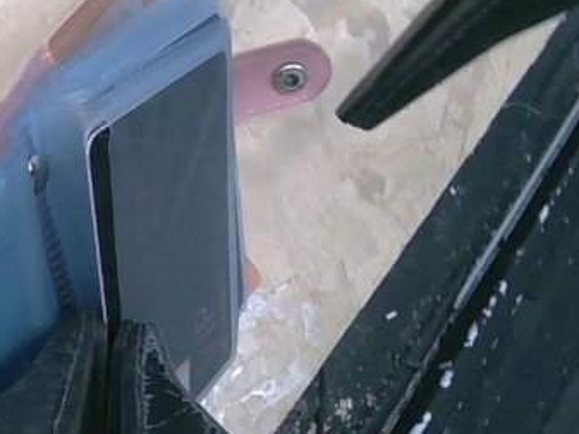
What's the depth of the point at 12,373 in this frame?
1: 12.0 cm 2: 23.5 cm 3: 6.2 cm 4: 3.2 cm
1
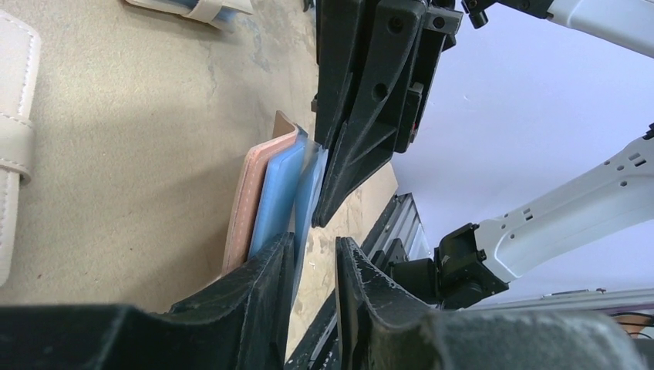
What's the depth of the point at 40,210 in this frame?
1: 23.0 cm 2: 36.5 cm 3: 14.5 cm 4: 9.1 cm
3
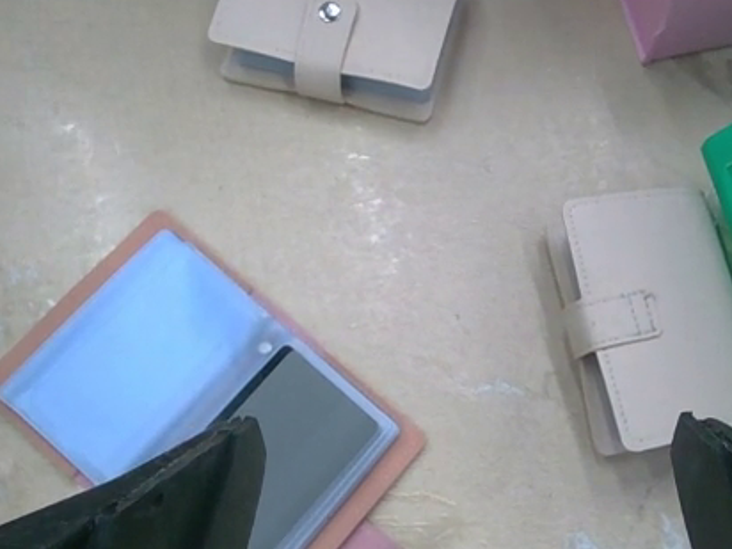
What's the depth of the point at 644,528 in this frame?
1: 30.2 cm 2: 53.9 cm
1
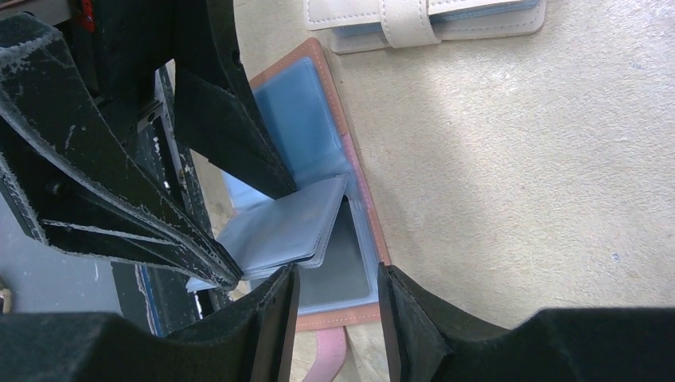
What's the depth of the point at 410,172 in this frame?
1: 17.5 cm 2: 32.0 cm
1
